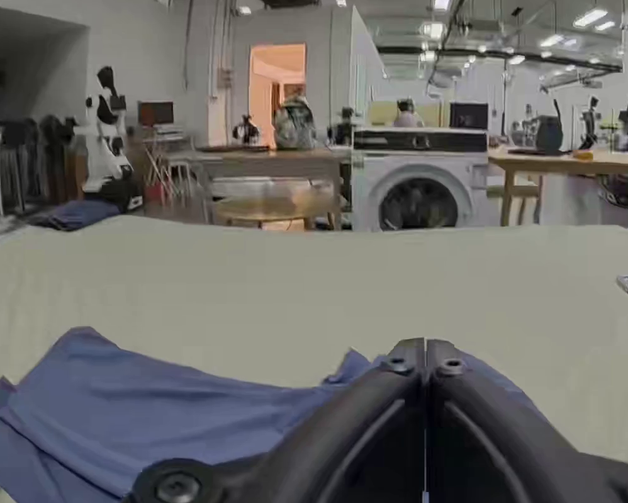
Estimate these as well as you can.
### Give the 3D distance separating the spot at pixel column 302, row 325 and the spot at pixel column 197, row 124. Answer in a sentence.
The spot at pixel column 302, row 325 and the spot at pixel column 197, row 124 sit about 20.5 ft from each other.

### Judging from the image, how far is the spot at pixel column 245, row 242 from the spot at pixel column 233, row 52? Answer in a sentence.
The spot at pixel column 245, row 242 and the spot at pixel column 233, row 52 sit about 21.4 ft from each other.

### Give the 3D distance separating the spot at pixel column 443, row 160 and the spot at pixel column 398, row 194. Answer in a sentence.
A straight line from the spot at pixel column 443, row 160 to the spot at pixel column 398, row 194 would be 0.8 ft long.

### How much farther into the scene does the spot at pixel column 233, row 52 lie than the spot at pixel column 245, row 242? Answer in a sentence.
Relative to the camera, the spot at pixel column 233, row 52 is deeper than the spot at pixel column 245, row 242 by 17.0 ft.

